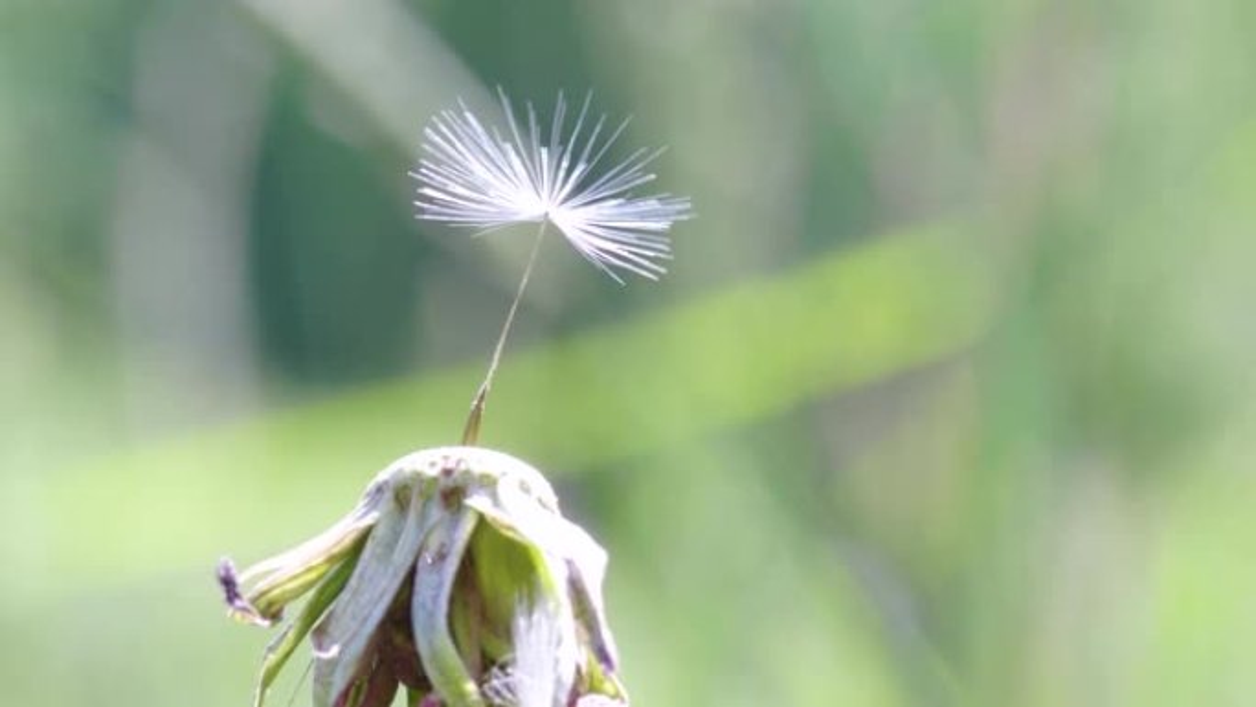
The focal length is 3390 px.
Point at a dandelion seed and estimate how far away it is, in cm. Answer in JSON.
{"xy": [546, 197], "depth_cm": 15.9}
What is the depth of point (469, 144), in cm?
15.9
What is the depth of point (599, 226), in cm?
16.4
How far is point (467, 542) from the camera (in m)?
0.130
